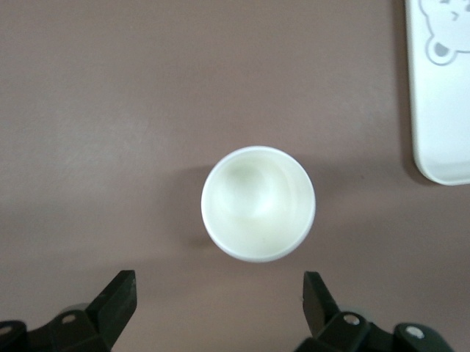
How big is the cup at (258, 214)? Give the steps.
Physical size ~ 7.7 cm
Endpoints: (258, 146), (258, 261)
Size in pixels = 261 - 146 = 115 px
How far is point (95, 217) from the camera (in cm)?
26.5
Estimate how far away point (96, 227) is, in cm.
26.5
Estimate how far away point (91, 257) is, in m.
0.267
